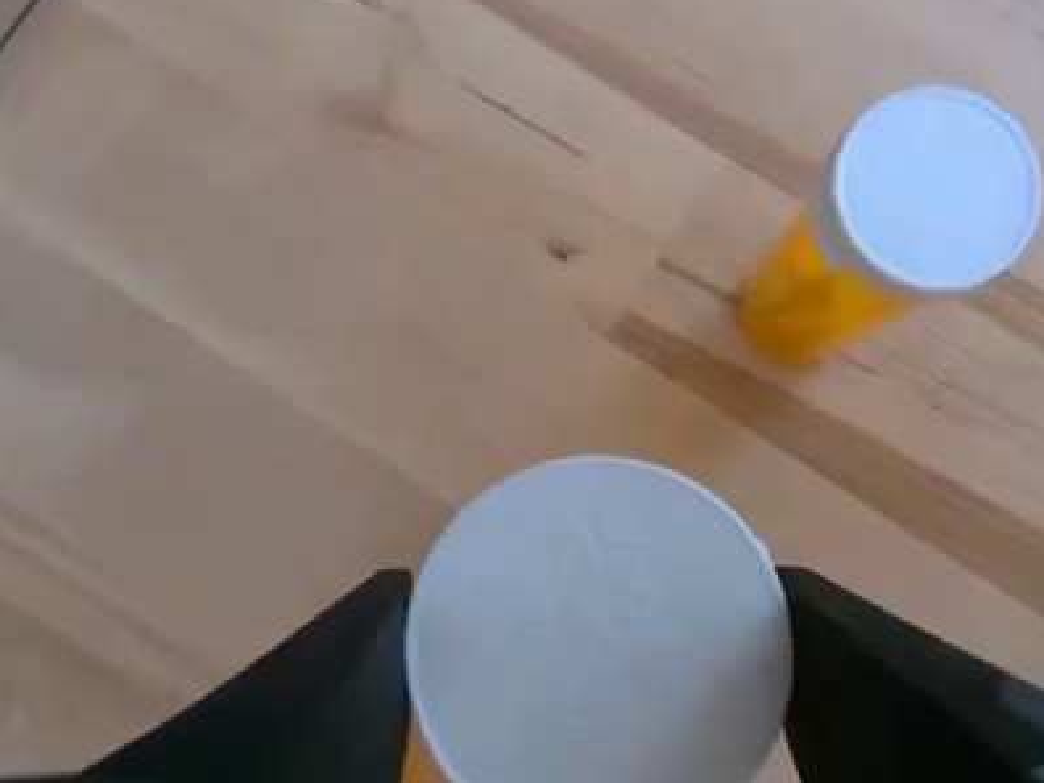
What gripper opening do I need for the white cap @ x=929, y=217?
I'd put it at 2.6 centimeters.
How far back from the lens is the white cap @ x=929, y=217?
About 10.6 centimeters from the camera.
